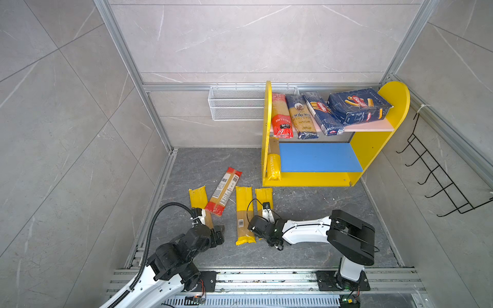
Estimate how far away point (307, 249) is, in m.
0.83
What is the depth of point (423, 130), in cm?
73.9
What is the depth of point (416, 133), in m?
0.77
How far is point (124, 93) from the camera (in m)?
0.83
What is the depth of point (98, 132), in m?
0.69
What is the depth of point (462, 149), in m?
0.58
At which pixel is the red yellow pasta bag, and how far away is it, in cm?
(281, 121), 70.0 cm
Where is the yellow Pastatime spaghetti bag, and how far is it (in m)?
(274, 157), 0.935 m
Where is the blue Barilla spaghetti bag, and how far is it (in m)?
(331, 125), 0.687 m
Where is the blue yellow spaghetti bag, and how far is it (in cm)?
(305, 129), 69.2 cm
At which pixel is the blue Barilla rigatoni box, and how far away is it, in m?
(349, 106), 0.725 m
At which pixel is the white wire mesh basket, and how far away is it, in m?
(223, 106), 0.952 m
